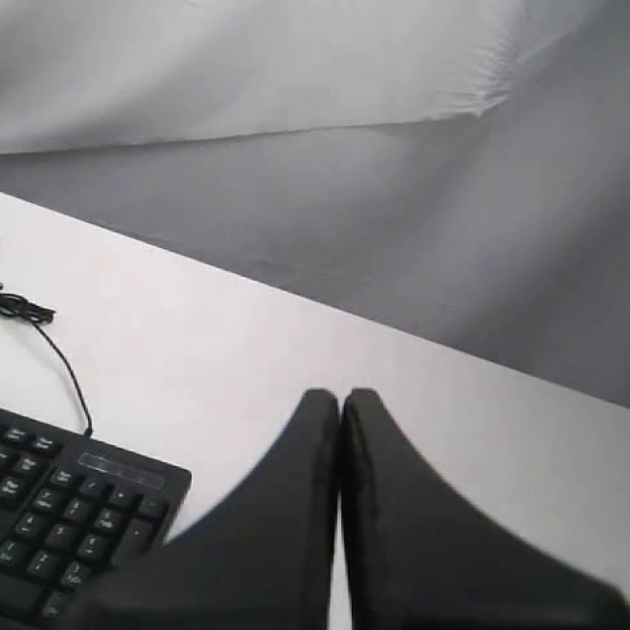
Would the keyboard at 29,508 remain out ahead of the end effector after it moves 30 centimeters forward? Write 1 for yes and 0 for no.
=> 0
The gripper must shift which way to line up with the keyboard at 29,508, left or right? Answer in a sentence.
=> Measured against the claw, the keyboard at 29,508 lies left.
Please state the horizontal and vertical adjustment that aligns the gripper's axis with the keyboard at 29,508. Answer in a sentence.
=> It's 17.5 centimeters to the left and 18.1 centimeters down in the gripper's frame.
